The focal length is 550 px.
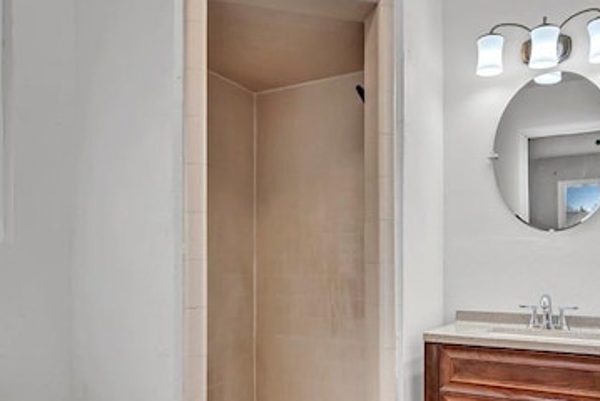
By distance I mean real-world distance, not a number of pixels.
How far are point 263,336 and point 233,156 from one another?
1.05 metres

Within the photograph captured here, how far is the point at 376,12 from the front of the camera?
6.97 ft

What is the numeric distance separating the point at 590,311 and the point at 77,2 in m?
2.39

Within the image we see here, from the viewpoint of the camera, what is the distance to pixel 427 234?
2.32 metres

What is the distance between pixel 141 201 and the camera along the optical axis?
196 centimetres

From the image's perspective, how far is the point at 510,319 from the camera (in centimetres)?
234

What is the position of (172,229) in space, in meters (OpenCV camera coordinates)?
(-0.43, 0.10, 1.88)

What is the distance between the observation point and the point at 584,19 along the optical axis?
93.1 inches

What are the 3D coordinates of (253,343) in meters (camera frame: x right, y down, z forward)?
(-0.27, 0.84, 3.15)

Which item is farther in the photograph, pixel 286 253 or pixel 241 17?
pixel 286 253

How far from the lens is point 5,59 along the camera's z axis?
6.75 ft

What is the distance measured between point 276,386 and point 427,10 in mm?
2107

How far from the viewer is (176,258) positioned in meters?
1.86

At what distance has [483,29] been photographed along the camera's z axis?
2.55m

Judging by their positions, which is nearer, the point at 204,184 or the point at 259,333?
the point at 204,184

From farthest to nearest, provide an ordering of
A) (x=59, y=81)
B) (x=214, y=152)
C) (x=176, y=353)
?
(x=214, y=152), (x=59, y=81), (x=176, y=353)

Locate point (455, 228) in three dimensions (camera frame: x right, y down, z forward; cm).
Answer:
(72, 13, 251)

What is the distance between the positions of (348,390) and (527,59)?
184 centimetres

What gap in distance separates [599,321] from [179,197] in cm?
174

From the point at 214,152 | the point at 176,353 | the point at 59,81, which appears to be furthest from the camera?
the point at 214,152

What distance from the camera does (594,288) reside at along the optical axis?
221cm

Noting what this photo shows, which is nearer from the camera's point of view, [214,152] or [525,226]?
[525,226]

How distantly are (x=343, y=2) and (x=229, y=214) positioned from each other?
1.35 metres
